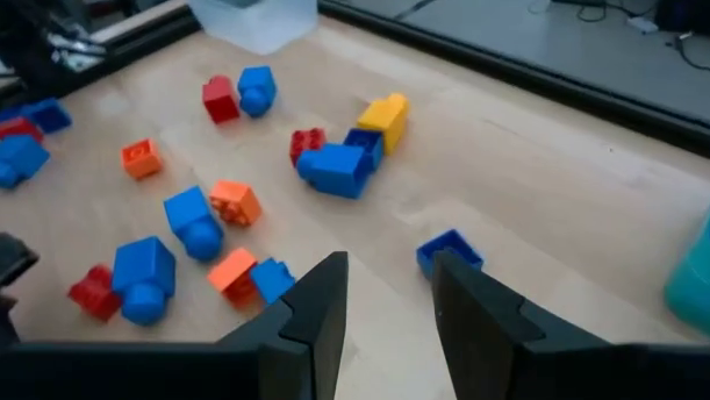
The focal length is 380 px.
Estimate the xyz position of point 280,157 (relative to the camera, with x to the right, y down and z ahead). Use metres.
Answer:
(-0.074, -0.042, 0.376)

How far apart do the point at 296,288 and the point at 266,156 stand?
317 mm

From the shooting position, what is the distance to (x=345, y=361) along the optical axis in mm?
239

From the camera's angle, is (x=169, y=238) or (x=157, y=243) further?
(x=169, y=238)

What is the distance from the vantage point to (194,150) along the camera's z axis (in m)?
0.403

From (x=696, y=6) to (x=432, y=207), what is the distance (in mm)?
2305

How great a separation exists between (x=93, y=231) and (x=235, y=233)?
0.144 meters

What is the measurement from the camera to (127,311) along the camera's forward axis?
258 mm

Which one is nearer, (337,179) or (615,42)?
(337,179)

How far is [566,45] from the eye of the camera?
1.945m

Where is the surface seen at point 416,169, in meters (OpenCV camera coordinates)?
(0.055, -0.028, 0.338)

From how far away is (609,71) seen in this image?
69.16 inches

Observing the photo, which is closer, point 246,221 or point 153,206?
point 246,221

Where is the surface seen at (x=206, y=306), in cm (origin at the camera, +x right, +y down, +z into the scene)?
(-11.1, 7.9, 27.9)

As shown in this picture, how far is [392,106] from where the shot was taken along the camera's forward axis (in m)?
0.354

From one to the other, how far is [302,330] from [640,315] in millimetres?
255

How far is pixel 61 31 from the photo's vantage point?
0.504 meters

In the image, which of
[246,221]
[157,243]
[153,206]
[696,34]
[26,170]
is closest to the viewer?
[157,243]

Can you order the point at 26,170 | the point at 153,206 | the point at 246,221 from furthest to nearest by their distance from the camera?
the point at 26,170 > the point at 153,206 > the point at 246,221

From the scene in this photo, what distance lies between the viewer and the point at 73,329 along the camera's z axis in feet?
0.924

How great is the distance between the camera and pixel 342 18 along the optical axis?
0.543 metres

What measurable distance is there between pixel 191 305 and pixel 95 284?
0.074 m
